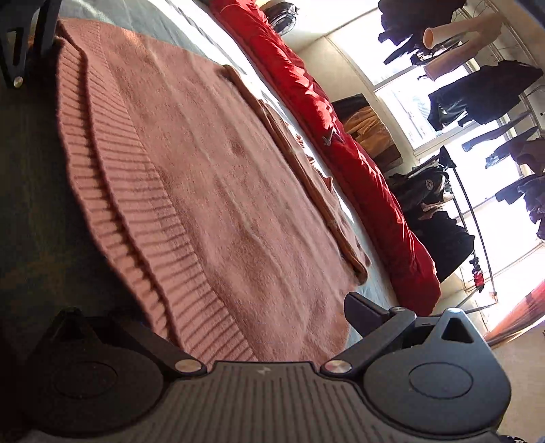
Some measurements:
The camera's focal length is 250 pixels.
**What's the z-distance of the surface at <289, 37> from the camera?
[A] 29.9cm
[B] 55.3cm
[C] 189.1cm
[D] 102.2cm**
C

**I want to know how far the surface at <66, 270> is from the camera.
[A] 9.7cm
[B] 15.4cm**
A

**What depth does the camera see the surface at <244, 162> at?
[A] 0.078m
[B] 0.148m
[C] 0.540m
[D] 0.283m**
D

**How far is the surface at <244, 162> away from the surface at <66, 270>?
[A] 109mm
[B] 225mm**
B

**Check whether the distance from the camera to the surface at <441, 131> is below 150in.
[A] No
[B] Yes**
B

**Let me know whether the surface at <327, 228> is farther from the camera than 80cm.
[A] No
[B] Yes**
A

